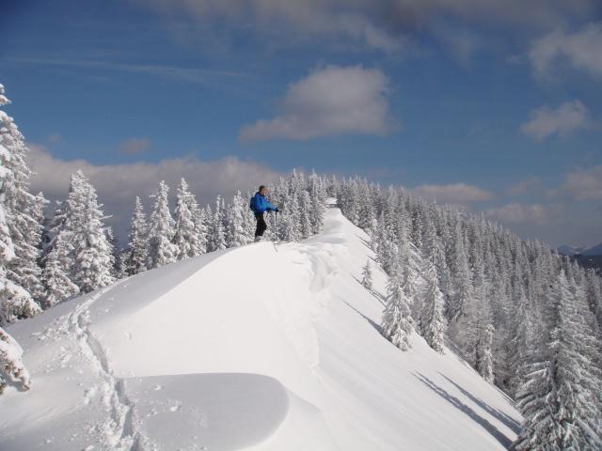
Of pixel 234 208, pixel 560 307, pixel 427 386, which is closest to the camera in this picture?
pixel 560 307

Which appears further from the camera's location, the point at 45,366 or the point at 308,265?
the point at 308,265

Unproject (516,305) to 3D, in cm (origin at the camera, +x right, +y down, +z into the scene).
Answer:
(3832, 1428, 6594)

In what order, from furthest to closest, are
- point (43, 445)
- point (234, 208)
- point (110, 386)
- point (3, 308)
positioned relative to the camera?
point (234, 208)
point (3, 308)
point (110, 386)
point (43, 445)

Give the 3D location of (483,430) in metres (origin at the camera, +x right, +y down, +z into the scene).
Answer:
(12.92, 14.52, 26.23)

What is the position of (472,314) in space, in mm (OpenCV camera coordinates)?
(26762, 13857, 57906)

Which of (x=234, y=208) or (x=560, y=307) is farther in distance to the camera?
(x=234, y=208)

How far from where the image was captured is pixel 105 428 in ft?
19.7

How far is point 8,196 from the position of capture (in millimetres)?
19469

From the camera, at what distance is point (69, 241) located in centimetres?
2770

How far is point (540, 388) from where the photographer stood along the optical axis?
22.8 meters

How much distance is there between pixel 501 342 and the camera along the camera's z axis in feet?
190

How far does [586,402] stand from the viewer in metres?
21.5

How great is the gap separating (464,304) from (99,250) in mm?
59071

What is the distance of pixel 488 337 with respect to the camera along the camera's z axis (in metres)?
53.1

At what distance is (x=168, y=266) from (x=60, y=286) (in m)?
16.3

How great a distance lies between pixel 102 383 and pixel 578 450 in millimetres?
25455

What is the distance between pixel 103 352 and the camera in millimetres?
8258

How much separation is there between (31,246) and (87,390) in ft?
63.6

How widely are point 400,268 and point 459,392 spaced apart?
14.5m

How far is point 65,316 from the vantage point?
10555 mm

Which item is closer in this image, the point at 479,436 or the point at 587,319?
the point at 479,436

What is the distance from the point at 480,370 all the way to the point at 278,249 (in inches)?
1835
